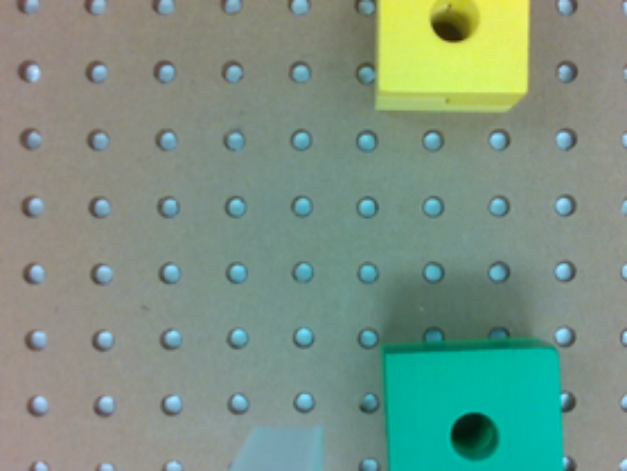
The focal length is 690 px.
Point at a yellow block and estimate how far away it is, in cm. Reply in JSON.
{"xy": [449, 52], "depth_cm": 23.3}
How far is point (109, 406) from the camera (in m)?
0.27
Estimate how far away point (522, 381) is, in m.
0.24
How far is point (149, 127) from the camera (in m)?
0.26
